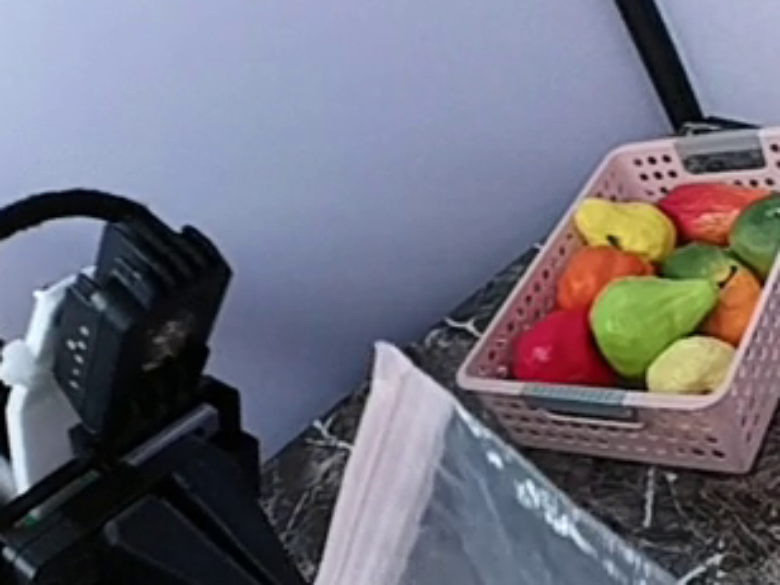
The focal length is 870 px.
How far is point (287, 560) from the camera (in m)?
0.23
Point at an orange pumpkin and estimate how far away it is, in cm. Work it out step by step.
Pixel: (596, 264)
Edges: (558, 292), (633, 253)
Size in pixels = sqrt((633 - 558)^2 + (292 - 253)^2) = 85 px
True size: about 6.3 cm
Depth = focal length * true size / size in pixels = 870 * 6.3 / 85 = 64.5 cm
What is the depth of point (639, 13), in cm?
87.7
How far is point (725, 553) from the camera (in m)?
0.49
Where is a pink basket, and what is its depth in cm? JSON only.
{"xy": [715, 434], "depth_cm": 50.7}
